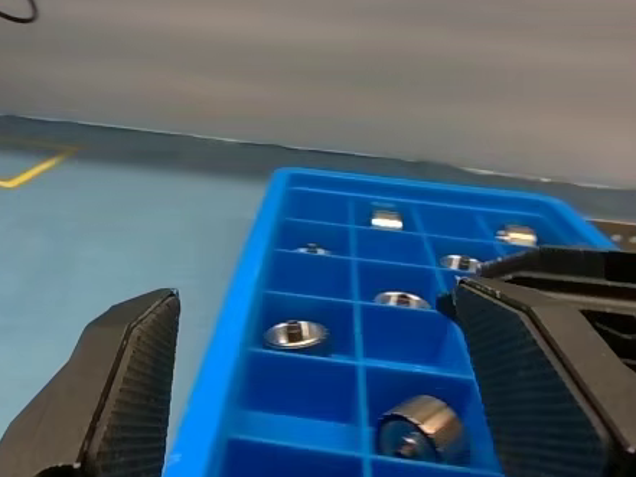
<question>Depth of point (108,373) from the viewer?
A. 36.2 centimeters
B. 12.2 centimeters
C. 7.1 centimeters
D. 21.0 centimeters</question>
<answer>C.</answer>
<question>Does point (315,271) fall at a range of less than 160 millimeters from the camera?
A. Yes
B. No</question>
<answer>B.</answer>
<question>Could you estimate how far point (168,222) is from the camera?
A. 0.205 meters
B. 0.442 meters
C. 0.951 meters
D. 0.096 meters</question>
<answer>B.</answer>
